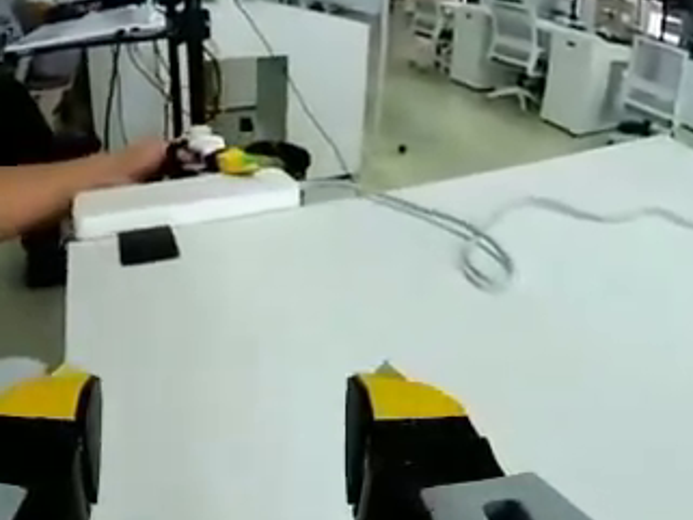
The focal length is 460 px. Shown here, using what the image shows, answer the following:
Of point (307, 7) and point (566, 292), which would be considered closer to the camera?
point (566, 292)

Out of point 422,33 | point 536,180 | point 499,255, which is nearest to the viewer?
point 499,255

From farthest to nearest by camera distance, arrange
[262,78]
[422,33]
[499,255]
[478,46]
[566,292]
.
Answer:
[422,33] > [478,46] > [262,78] > [499,255] > [566,292]

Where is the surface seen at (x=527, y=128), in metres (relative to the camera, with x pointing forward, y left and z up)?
(3.212, -1.439, 0.914)

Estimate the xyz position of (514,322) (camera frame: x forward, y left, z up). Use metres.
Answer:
(0.342, -0.135, -0.053)

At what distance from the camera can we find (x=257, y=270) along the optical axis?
0.360 metres

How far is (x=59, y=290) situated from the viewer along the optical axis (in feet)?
4.269

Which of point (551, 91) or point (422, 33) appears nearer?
point (551, 91)

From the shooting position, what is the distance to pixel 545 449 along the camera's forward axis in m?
0.248

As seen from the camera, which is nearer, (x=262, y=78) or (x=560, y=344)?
(x=560, y=344)

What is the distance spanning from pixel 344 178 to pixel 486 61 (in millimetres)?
2424

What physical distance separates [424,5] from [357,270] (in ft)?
15.562

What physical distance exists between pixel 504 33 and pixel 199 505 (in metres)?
4.070

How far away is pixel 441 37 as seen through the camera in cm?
418.7

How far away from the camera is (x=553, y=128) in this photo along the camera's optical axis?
3299mm

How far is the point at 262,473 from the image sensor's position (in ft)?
0.725

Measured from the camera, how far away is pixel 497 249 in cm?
42.2

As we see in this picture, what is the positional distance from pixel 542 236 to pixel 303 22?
165.8cm

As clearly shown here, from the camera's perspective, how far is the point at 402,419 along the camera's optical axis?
0.090 m

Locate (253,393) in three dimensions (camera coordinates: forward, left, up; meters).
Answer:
(0.264, 0.052, -0.082)

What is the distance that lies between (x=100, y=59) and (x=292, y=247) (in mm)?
1352

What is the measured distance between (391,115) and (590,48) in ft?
5.461

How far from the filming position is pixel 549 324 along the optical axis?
1.121ft
